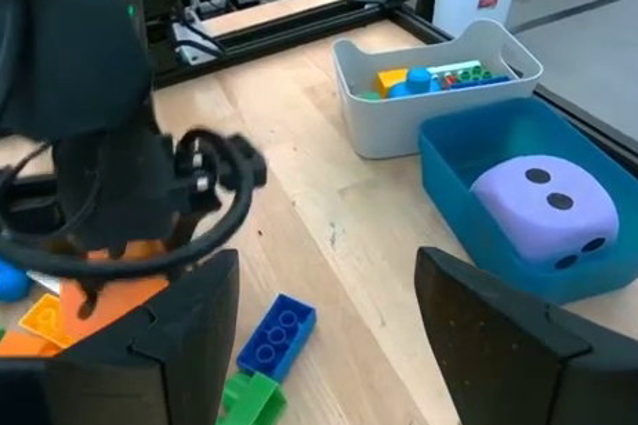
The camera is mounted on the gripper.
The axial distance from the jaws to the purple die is 19.1 cm.
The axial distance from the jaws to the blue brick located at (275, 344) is 16.8 cm.
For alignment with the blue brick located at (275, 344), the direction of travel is left.
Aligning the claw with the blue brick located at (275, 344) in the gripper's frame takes 1.6 cm to the left and 16.5 cm down.
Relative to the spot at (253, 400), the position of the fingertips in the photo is higher.
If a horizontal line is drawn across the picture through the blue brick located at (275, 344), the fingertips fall above it.
